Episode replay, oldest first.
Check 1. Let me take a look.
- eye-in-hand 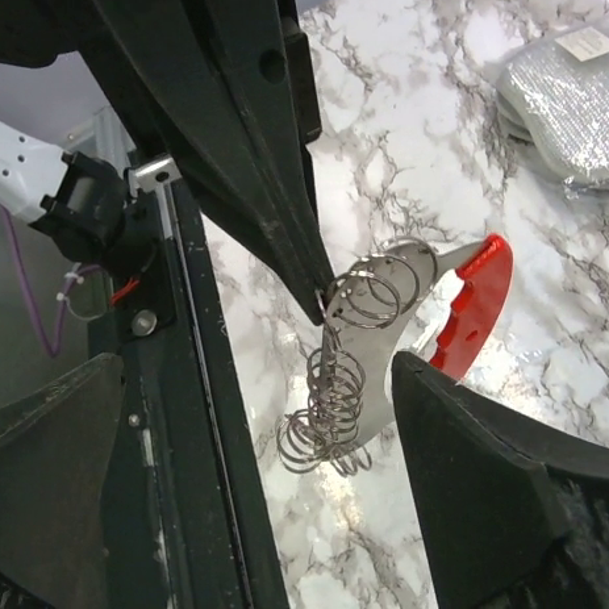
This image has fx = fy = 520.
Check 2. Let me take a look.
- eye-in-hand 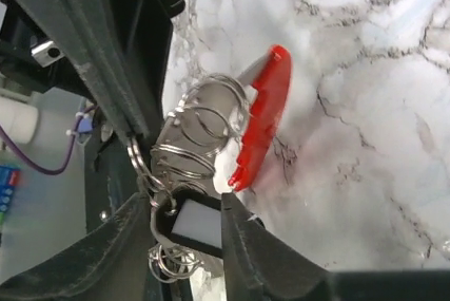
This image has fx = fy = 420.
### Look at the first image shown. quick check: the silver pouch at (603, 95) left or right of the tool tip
right

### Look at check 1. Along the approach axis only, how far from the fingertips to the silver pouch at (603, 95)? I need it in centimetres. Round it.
approx. 28 centimeters

